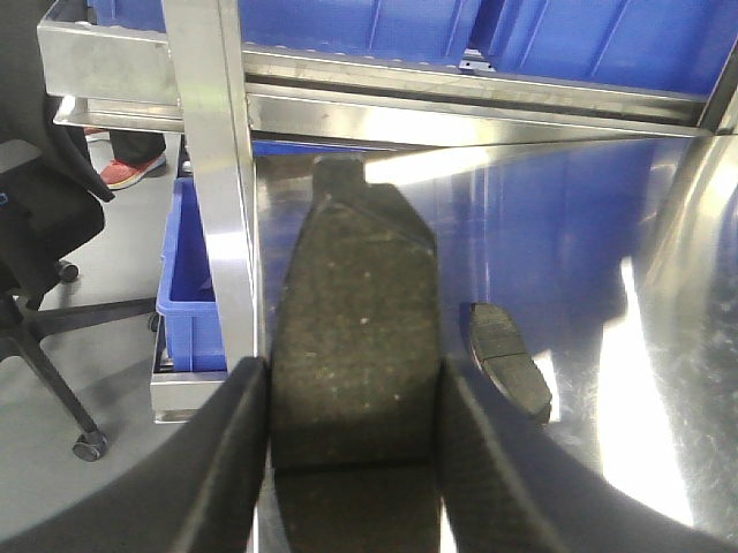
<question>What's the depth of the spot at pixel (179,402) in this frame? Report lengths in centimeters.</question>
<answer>91.9 cm</answer>
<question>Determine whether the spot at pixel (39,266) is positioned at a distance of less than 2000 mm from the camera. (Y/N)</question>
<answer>Y</answer>
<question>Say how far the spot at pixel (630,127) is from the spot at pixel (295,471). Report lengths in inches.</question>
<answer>27.4 in</answer>
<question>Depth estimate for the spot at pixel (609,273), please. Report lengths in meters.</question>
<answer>0.486 m</answer>
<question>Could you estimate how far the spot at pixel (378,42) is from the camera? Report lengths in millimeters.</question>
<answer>694 mm</answer>
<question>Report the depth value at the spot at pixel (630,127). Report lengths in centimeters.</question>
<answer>68.4 cm</answer>
